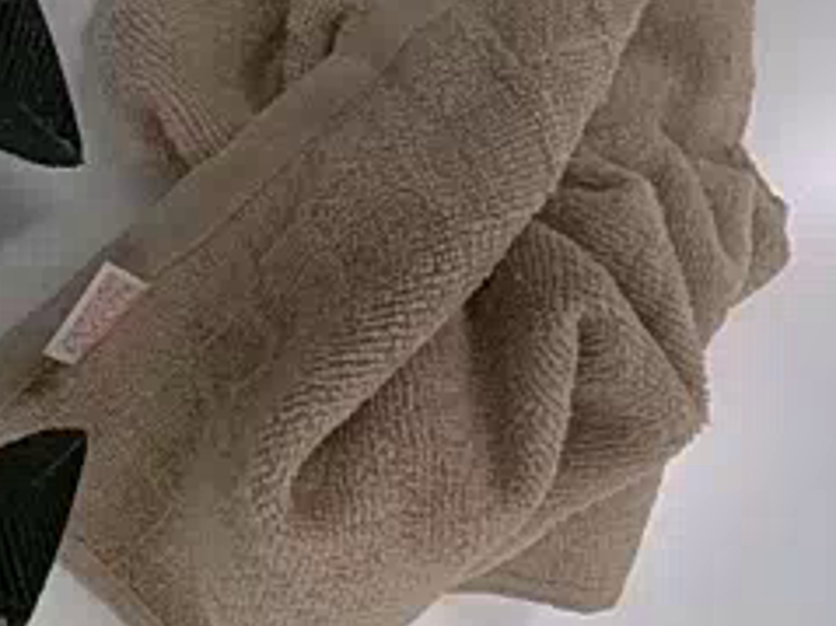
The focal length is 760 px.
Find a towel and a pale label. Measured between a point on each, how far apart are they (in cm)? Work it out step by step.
Towel: at (397, 281), depth ~ 16.4 cm
Pale label: at (96, 313), depth ~ 19.4 cm
Offset in the image plane ~ 7.6 cm
Depth offset = 19.4 - 16.4 = 3.0 cm
Distance = sqrt(offset in the image plane**2 + depth offset**2) = sqrt(7.6**2 + 3.0**2) = 8.2 cm
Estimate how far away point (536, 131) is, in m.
0.17
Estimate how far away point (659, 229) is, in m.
0.20
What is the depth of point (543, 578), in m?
0.25
